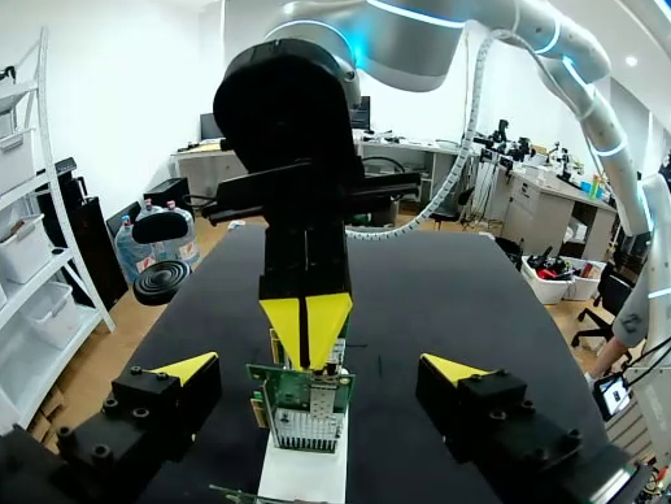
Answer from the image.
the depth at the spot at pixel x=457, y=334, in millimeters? 369
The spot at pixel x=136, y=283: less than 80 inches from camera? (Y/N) Y
